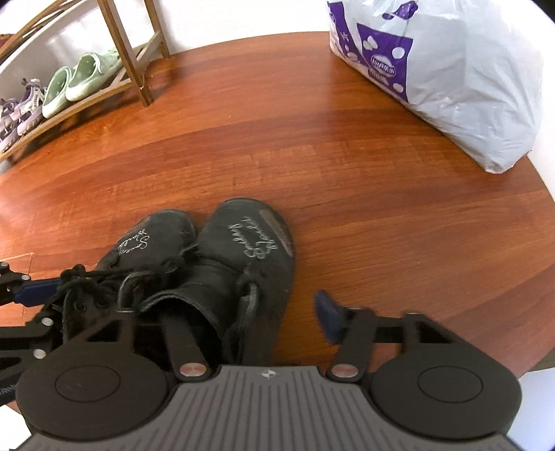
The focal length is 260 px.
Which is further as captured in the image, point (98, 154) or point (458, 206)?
point (98, 154)

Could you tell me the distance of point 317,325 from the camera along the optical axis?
177 mm

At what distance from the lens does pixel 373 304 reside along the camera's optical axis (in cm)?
17.9

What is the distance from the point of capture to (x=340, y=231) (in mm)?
212

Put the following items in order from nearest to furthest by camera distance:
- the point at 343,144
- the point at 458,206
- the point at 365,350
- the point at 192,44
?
the point at 365,350
the point at 458,206
the point at 343,144
the point at 192,44

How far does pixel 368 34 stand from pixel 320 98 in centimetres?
11.8

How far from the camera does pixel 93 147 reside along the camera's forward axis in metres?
0.316

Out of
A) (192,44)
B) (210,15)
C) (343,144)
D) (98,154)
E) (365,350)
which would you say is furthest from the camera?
(192,44)

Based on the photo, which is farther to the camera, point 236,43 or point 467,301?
point 236,43

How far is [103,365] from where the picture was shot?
0.164 feet

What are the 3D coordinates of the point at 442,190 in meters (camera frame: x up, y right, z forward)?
(0.044, 0.181, 0.223)

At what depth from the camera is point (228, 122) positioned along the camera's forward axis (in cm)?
29.6

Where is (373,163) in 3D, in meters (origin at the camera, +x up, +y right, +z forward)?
(0.071, 0.107, 0.245)

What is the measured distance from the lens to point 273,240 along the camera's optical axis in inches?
6.96

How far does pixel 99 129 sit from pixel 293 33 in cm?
45.3

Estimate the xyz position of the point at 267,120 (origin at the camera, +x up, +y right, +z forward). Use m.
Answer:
(0.134, -0.002, 0.291)

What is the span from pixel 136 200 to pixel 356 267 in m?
0.227

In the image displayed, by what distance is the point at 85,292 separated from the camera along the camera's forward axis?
0.104 m

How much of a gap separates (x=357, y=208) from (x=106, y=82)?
1.514 feet

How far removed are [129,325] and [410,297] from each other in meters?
0.190

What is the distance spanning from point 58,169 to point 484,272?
0.575 meters

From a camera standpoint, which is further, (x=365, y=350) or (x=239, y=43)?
(x=239, y=43)

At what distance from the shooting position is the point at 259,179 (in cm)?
24.6
